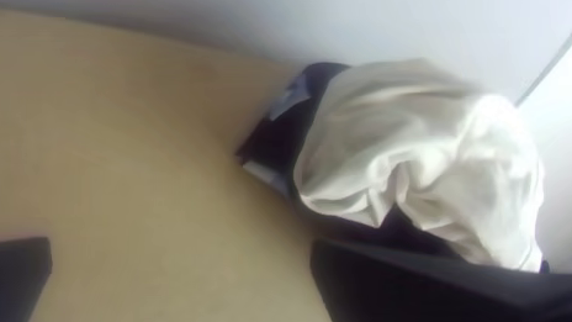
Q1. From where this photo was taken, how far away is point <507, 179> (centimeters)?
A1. Approx. 32.4 cm.

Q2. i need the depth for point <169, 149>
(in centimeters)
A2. Approx. 42.9 cm.

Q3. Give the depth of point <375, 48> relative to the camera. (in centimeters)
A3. Approx. 68.1 cm.

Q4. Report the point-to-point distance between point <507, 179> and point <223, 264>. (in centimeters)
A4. Approx. 26.5 cm.

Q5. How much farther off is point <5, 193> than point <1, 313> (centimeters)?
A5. Approx. 26.9 cm.

